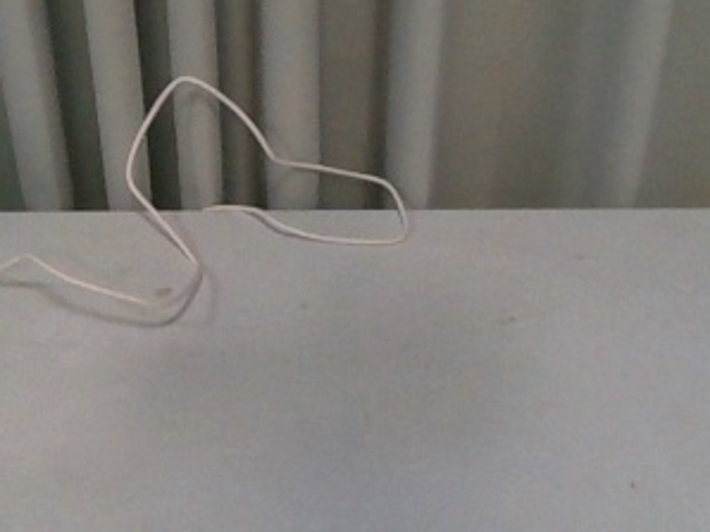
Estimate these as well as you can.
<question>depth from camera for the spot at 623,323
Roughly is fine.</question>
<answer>Around 48 centimeters.</answer>
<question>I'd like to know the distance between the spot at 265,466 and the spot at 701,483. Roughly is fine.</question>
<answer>Around 17 centimeters.</answer>
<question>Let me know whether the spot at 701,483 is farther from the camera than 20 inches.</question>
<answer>No.</answer>
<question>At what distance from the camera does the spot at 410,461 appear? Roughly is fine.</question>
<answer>Around 39 centimeters.</answer>
